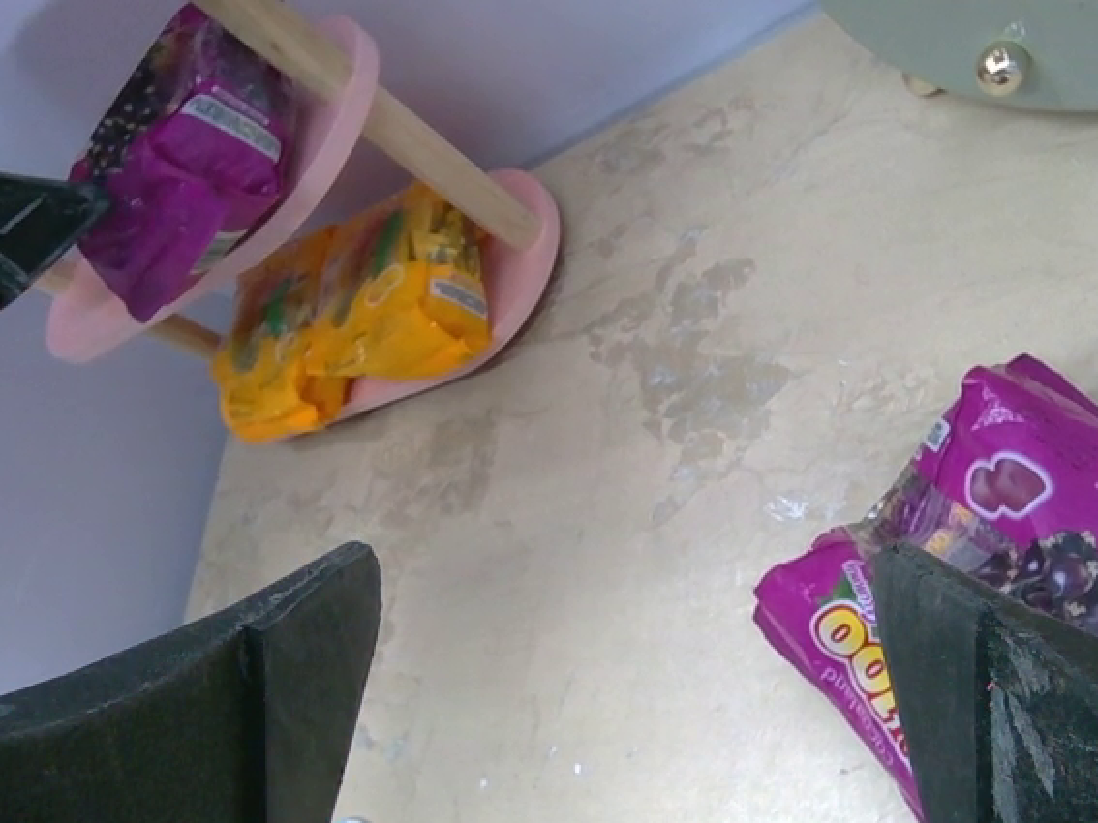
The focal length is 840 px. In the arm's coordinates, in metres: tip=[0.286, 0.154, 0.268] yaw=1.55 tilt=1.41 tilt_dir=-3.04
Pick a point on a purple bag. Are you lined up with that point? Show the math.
Purple bag: at (194, 132)
Spot straight below the gripper: (1020, 751)
Error right in the image ~ -0.282 m
Error up in the image ~ 0.301 m
Image right, in the arm's axes = (cos(yaw), sin(yaw)) = (cos(1.55), sin(1.55)) = (0.021, 1.000)
Image up, in the arm's axes = (-sin(yaw), cos(yaw)) = (-1.000, 0.021)
Move = error right * image right + error up * image up = -0.282 * (0.021, 1.000) + 0.301 * (-1.000, 0.021) = (-0.307, -0.276) m
Target = tip + move = (0.286, 0.154) + (-0.307, -0.276) = (-0.021, -0.122) m
Distance to move = sqrt((-0.307)**2 + (-0.276)**2) = 0.413 m
Lined up (within 0.02 m)? 0.413 >= 0.02, so no
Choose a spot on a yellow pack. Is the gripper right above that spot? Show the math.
Yellow pack: at (399, 330)
Spot straight below the gripper: (1020, 751)
Error right in the image ~ -0.306 m
Error up in the image ~ 0.280 m
Image right, in the arm's axes = (cos(yaw), sin(yaw)) = (cos(1.55), sin(1.55)) = (0.021, 1.000)
Image up, in the arm's axes = (-sin(yaw), cos(yaw)) = (-1.000, 0.021)
Move = error right * image right + error up * image up = -0.306 * (0.021, 1.000) + 0.280 * (-1.000, 0.021) = (-0.286, -0.300) m
Target = tip + move = (0.286, 0.154) + (-0.286, -0.300) = (0.000, -0.146) m
Distance to move = sqrt((-0.286)**2 + (-0.300)**2) = 0.414 m
Lined up (within 0.02 m)? 0.414 >= 0.02, so no
